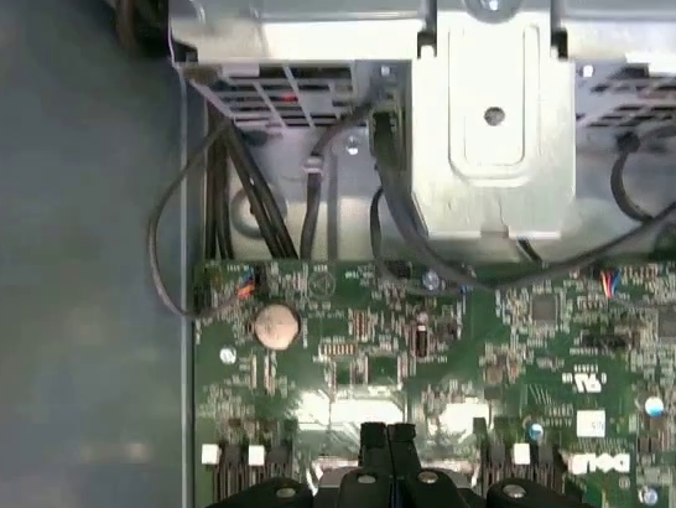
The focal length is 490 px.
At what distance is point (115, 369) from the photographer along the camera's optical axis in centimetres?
16.8

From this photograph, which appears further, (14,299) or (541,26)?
(541,26)

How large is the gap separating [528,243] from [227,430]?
0.17 m

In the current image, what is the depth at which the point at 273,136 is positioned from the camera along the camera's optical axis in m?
0.24

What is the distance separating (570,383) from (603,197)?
9.0 centimetres

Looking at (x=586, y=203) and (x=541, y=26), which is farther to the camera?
(x=586, y=203)

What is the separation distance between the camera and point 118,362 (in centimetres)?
17.0

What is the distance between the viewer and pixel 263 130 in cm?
23.7

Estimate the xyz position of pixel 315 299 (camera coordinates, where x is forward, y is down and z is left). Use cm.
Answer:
(22.9, 2.1, 1.0)

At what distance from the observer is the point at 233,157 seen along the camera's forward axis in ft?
0.78

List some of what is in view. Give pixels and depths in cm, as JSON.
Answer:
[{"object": "green board", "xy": [370, 345], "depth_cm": 22.7}]

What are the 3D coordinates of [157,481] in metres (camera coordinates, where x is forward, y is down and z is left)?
(0.200, 0.092, 0.073)

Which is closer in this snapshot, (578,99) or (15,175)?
(15,175)

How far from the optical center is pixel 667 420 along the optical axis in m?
0.22

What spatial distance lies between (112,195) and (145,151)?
0.098 ft

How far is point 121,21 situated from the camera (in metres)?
0.15

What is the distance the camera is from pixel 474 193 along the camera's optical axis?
14.3cm

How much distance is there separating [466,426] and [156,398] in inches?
5.36
